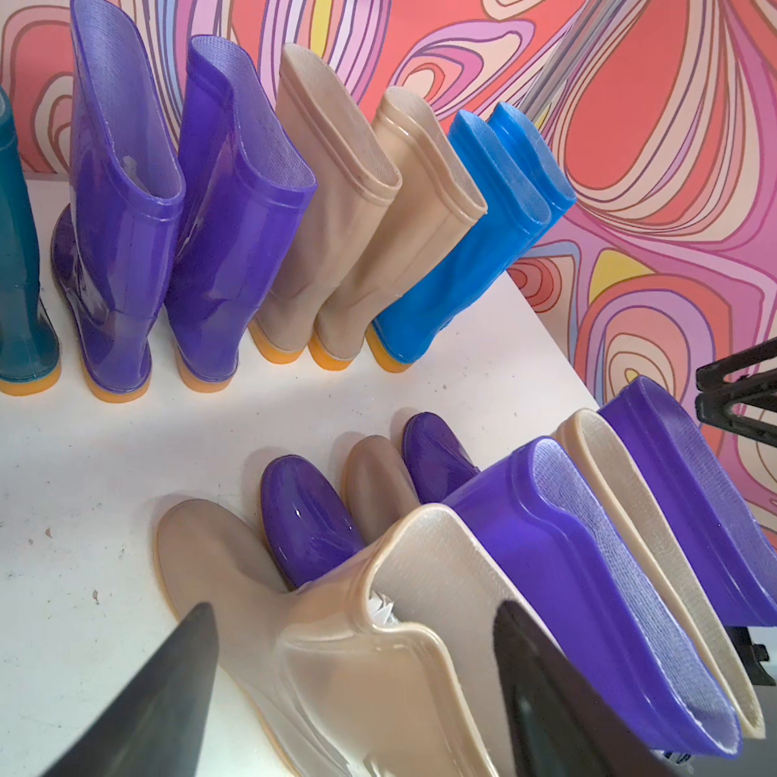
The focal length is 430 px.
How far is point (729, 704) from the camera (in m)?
0.216
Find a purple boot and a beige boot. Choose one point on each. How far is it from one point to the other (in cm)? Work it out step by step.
Purple boot: at (251, 182), depth ≈ 26.9 cm
Beige boot: at (588, 438), depth ≈ 27.8 cm
Offset in the image plane ≈ 26.1 cm
Depth offset = 27.8 − 26.9 = 0.9 cm
Distance = √(offset in the image plane² + depth offset²) = √(26.1² + 0.9²) = 26.1 cm
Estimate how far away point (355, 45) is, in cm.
61.8
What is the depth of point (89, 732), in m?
0.062
